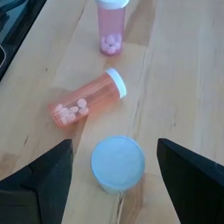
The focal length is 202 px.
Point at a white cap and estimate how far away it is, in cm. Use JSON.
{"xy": [118, 163], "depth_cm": 9.6}
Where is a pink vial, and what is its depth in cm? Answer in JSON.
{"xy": [110, 25], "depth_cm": 17.0}
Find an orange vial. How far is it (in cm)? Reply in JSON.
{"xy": [86, 102], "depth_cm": 17.0}
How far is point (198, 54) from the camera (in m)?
0.197
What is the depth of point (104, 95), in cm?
16.9
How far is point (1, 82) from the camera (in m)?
0.192
